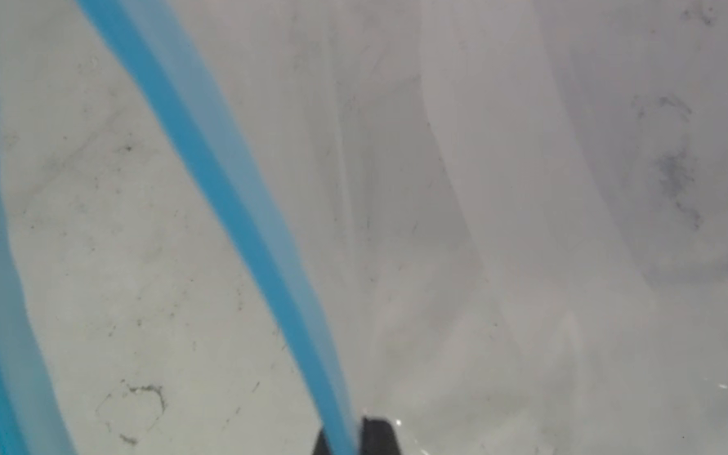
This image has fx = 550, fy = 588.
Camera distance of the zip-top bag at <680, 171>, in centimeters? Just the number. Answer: 20.8
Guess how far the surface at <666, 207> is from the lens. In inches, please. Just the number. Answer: 8.2
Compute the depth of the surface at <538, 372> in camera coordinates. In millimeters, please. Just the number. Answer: 207
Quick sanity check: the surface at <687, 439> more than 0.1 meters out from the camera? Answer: yes
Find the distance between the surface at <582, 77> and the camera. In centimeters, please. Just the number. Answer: 20.9
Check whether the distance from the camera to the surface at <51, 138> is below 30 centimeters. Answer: yes
